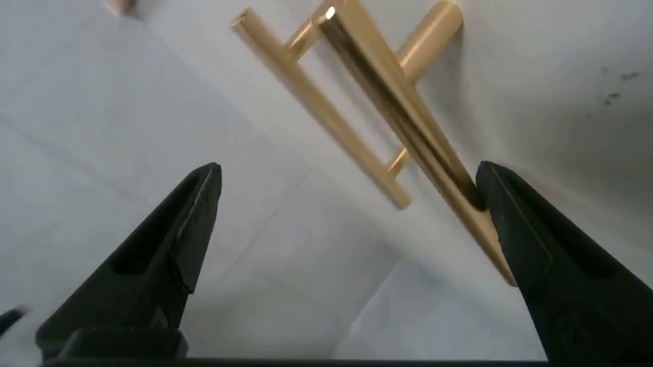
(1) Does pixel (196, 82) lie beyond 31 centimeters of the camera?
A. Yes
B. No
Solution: A.
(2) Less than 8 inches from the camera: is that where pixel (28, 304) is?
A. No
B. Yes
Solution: A.
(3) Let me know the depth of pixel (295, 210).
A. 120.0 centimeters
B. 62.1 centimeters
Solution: B.
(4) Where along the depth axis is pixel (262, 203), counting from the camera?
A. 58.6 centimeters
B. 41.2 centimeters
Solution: A.
